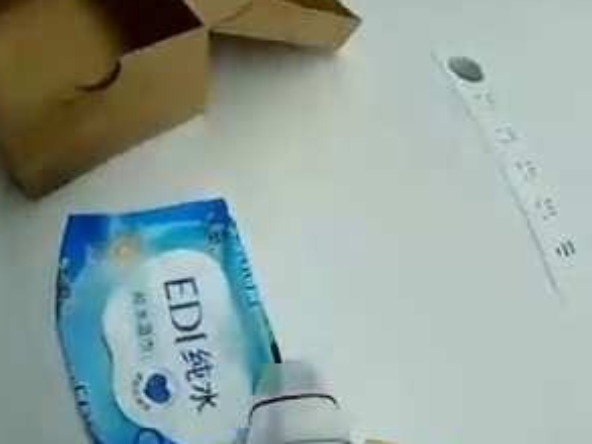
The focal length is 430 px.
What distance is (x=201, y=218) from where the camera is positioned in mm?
246

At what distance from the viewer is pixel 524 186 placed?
353 mm

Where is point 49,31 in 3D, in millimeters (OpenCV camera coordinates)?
(-244, -196, 344)

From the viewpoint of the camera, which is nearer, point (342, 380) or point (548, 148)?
point (342, 380)

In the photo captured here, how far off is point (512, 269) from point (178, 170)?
0.891 ft

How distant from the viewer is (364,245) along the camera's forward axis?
0.985ft

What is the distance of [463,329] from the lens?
0.286m

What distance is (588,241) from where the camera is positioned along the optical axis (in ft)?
1.126

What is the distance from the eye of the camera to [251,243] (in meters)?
0.287

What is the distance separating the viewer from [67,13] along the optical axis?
0.357 metres

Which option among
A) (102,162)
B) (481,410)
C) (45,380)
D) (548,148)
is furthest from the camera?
(548,148)

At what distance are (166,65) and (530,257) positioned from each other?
0.316m

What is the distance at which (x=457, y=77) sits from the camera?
397 mm

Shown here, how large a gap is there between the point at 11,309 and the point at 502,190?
1.312 ft

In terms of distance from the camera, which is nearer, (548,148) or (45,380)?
(45,380)

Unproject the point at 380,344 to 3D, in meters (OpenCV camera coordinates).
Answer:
(0.057, 0.081, 0.272)

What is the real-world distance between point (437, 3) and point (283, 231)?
14.57 inches

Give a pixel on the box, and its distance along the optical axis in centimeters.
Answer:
(108,33), 34.9 centimeters

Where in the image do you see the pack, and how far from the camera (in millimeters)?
(168, 348), 210 millimeters

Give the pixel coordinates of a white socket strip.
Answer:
[526,178]
